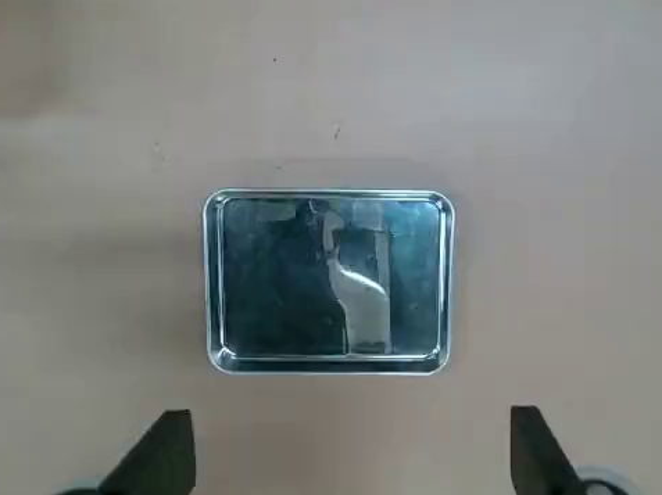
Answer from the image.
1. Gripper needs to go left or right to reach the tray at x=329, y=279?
Left.
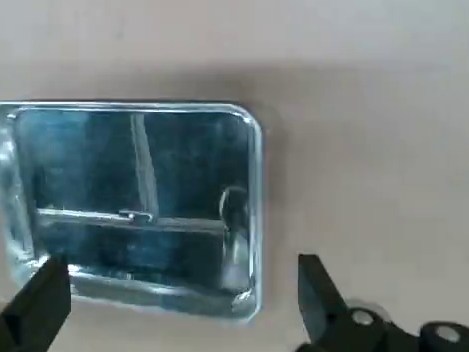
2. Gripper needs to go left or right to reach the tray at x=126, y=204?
Left.
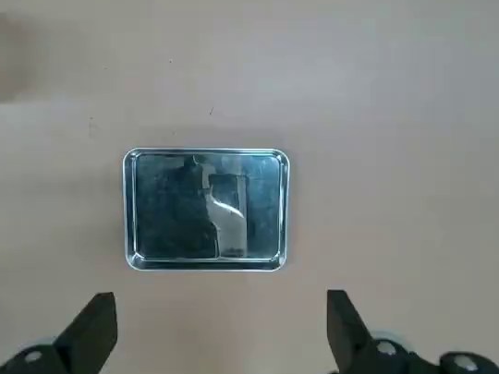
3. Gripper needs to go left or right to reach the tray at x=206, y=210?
Left.
